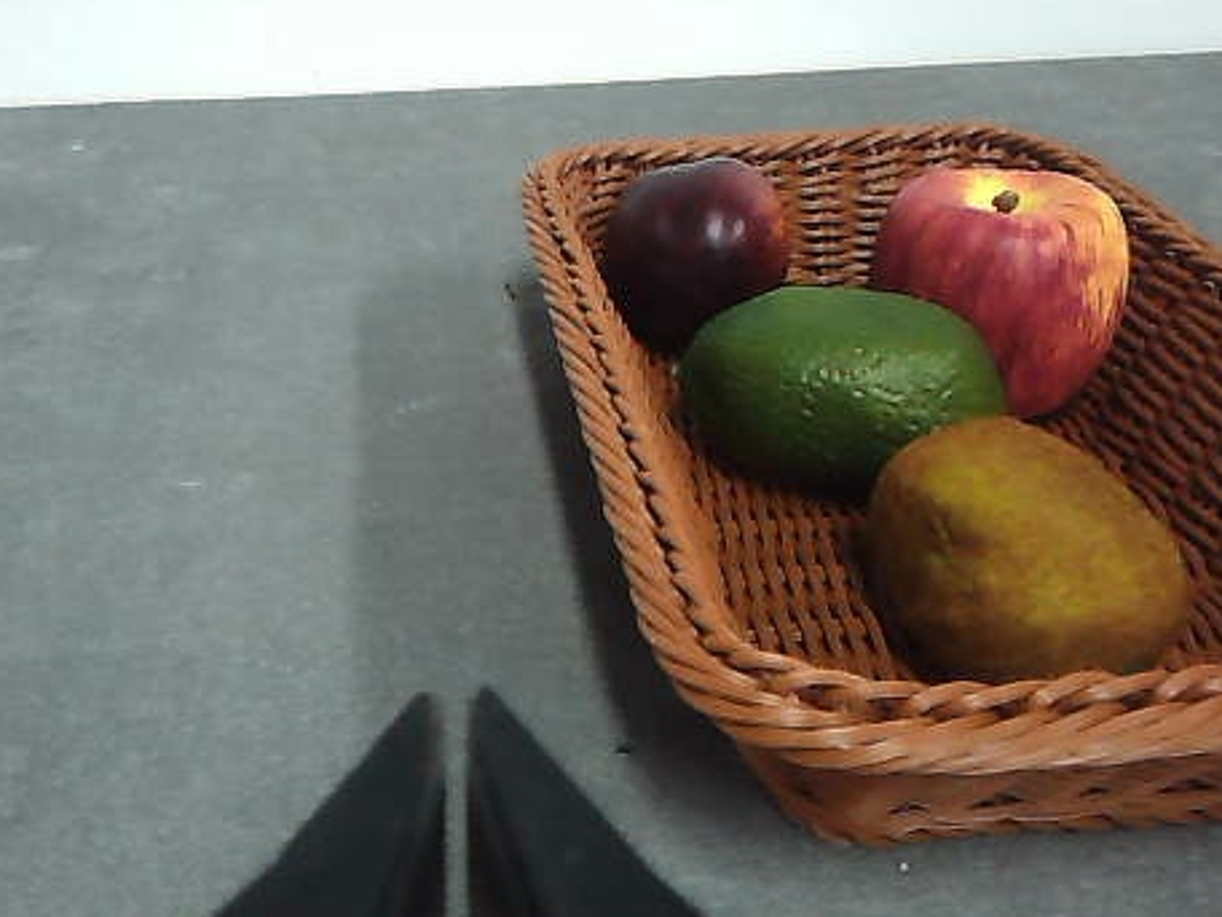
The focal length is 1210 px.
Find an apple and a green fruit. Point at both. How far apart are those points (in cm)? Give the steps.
Apple: pixel (1006, 272), depth ≈ 33.2 cm
Green fruit: pixel (840, 379), depth ≈ 31.0 cm
Difference across the image ≈ 6.0 cm
Depth difference = 33.2 - 31.0 = 2.2 cm
Distance = √(difference across the image² + depth difference²) = √(6.0² + 2.2²) = 6.4 cm
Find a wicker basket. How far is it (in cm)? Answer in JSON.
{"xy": [840, 677], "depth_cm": 21.0}
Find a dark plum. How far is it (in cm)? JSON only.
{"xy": [695, 245], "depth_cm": 37.6}
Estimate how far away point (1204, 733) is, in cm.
20.5
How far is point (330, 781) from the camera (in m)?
0.27
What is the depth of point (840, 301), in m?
0.33
